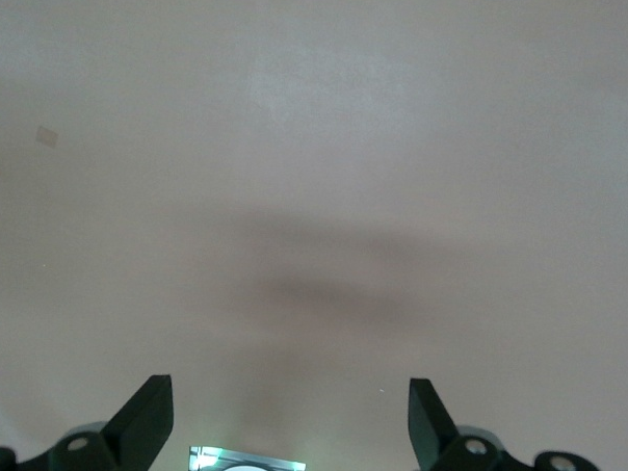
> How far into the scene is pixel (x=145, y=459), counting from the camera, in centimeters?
12.7 centimeters
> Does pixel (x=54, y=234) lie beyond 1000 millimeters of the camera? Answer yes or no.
no
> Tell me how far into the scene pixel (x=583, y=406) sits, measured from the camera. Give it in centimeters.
62.2 centimeters
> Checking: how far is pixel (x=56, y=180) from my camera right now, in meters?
0.586 meters
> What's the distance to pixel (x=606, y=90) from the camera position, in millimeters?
521 millimeters
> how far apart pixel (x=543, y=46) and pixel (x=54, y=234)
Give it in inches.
28.8 inches
